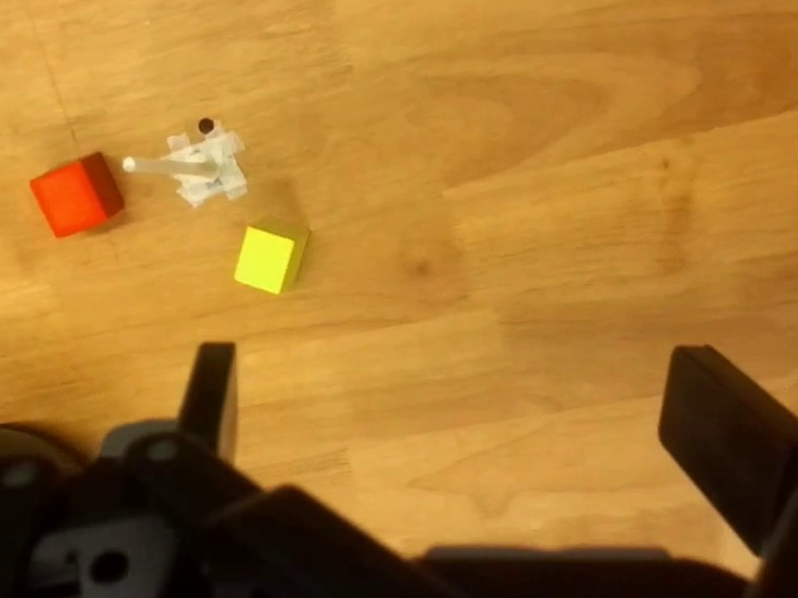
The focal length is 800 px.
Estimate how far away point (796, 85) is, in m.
0.407
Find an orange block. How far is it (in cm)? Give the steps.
Pixel: (78, 195)
Endpoints: (42, 212), (113, 181)
Apparent size = √((113 − 42)² + (212 − 181)²) = 77 px
Actual size ≈ 4.5 cm
Distance from the camera = focal length × actual size ÷ apparent size = 800 × 4.5 ÷ 77 = 46.8 cm
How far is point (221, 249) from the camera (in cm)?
48.9
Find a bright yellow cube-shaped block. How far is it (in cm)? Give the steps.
Pixel: (272, 249)
Endpoints: (261, 289), (280, 222)
Apparent size = √((280 − 261)² + (289 − 222)²) = 70 px
Actual size ≈ 4.0 cm
Distance from the camera = focal length × actual size ÷ apparent size = 800 × 4.0 ÷ 70 = 45.7 cm
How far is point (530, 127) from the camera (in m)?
0.435
